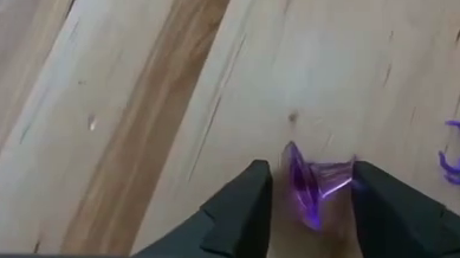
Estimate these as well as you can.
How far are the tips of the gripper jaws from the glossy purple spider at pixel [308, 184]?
approx. 0.3 cm
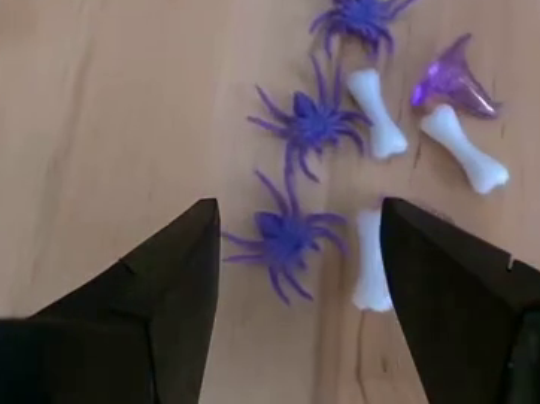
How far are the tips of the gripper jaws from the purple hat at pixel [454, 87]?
approx. 5.7 cm
